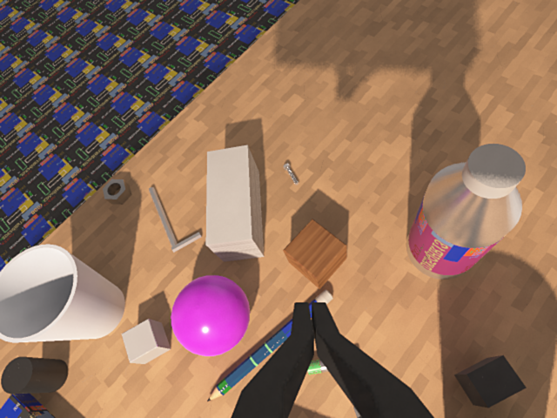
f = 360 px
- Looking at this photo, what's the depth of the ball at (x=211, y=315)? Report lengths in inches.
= 11.1
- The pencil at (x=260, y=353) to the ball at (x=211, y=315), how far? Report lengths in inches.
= 2.6
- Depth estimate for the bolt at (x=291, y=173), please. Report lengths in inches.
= 15.5
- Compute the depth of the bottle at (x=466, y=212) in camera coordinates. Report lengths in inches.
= 9.0
